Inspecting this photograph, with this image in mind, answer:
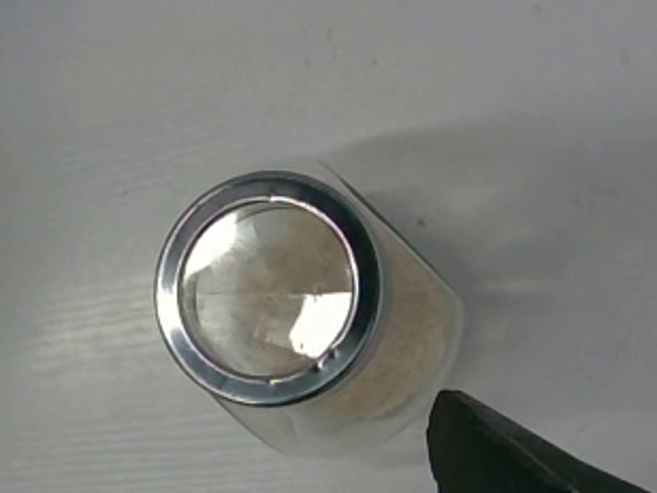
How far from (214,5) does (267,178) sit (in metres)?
0.155

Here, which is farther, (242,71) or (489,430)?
(242,71)

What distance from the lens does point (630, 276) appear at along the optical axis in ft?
1.060

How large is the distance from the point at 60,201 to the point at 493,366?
0.198 metres

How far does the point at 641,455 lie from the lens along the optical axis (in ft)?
1.024

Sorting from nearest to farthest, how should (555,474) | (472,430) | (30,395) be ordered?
(555,474)
(472,430)
(30,395)

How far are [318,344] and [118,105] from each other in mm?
187

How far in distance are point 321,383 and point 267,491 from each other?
0.119 m

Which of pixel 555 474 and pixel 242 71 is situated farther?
pixel 242 71

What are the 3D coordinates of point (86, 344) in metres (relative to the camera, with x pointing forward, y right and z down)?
(0.356, -0.106, 0.043)

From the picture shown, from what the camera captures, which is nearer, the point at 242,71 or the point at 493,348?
the point at 493,348

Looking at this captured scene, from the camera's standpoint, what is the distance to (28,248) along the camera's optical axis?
14.49 inches

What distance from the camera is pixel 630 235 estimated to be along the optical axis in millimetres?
326

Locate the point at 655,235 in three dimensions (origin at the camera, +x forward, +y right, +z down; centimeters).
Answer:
(32.4, 11.8, -0.3)

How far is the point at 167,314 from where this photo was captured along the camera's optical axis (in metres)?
0.244

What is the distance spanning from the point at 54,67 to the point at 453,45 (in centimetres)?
17.8

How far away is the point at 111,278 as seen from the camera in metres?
0.359

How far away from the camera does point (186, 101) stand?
1.200ft

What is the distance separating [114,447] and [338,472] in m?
0.096

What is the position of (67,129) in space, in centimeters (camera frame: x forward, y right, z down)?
(37.4, -11.9, -5.3)

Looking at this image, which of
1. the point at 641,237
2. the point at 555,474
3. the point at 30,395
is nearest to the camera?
the point at 555,474

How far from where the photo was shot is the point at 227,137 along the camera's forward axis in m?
0.360

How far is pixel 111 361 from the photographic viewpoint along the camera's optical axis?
0.352 m
